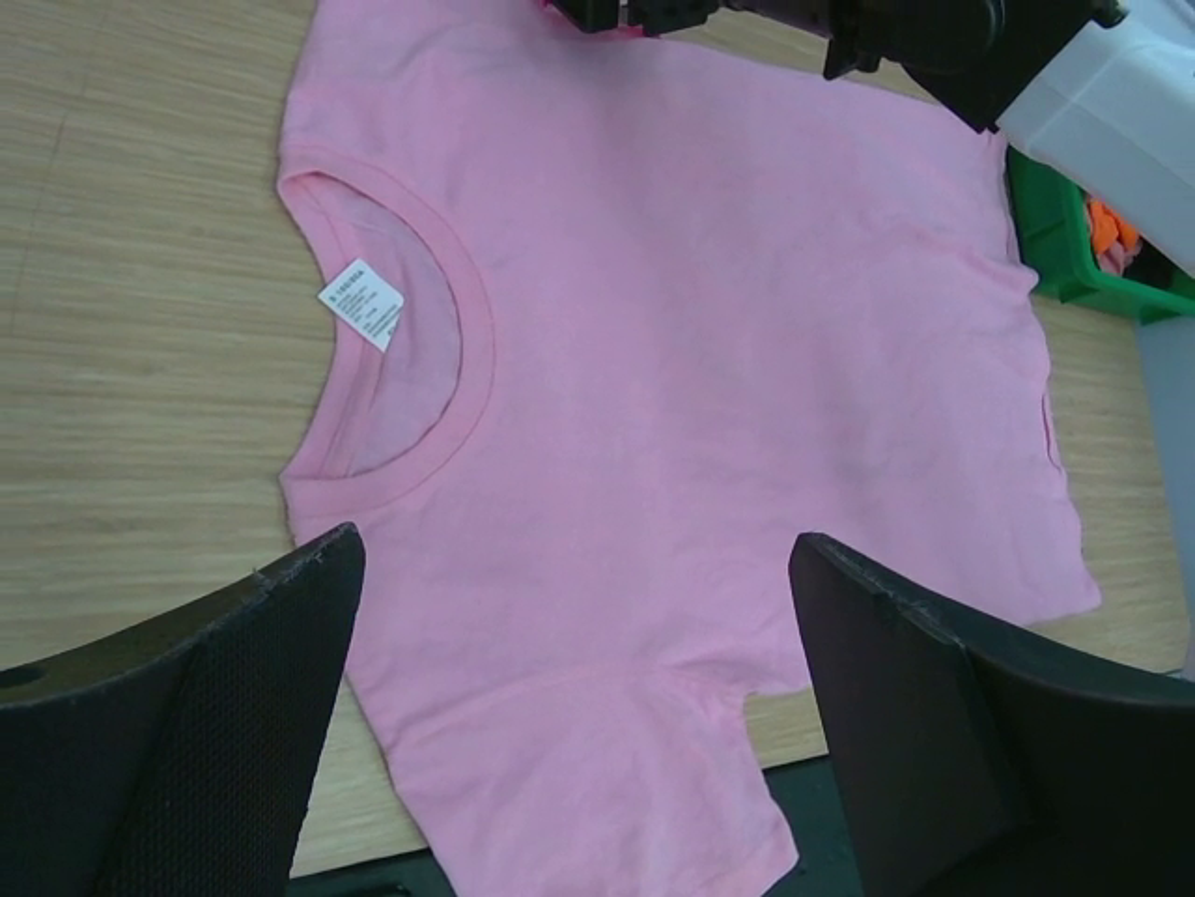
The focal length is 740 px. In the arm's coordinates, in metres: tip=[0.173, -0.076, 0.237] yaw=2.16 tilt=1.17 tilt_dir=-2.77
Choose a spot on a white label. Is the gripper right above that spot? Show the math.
White label: pixel (359, 298)
Where the gripper would land: (359, 591)
Gap right in the picture ≈ -0.012 m
Gap up in the picture ≈ 0.145 m
Picture right, in the arm's axes = (cos(yaw), sin(yaw)) = (cos(2.16), sin(2.16)) = (-0.556, 0.831)
Picture up, in the arm's axes = (-sin(yaw), cos(yaw)) = (-0.831, -0.556)
Move = gap right × picture right + gap up × picture up = -0.012 × (-0.556, 0.831) + 0.145 × (-0.831, -0.556) = (-0.114, -0.091) m
New position = tip + move = (0.173, -0.076) + (-0.114, -0.091) = (0.059, -0.167) m
Length of the move = √((-0.114)² + (-0.091)²) = 0.146 m
Lined up (within 0.02 m)? 0.146 ≥ 0.02, so no
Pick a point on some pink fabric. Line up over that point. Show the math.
Pink fabric: pixel (719, 322)
Where the gripper would land: (359, 591)
Gap right in the picture ≈ 0.217 m
Gap up in the picture ≈ 0.181 m
Picture right, in the arm's axes = (cos(yaw), sin(yaw)) = (cos(2.16), sin(2.16)) = (-0.556, 0.831)
Picture up, in the arm's axes = (-sin(yaw), cos(yaw)) = (-0.831, -0.556)
Move = gap right × picture right + gap up × picture up = 0.217 × (-0.556, 0.831) + 0.181 × (-0.831, -0.556) = (-0.271, 0.080) m
New position = tip + move = (0.173, -0.076) + (-0.271, 0.080) = (-0.098, 0.004) m
Length of the move = √((-0.271)² + 0.080²) = 0.283 m
Lined up to begin with (within 0.02 m)? 0.283 ≥ 0.02, so no
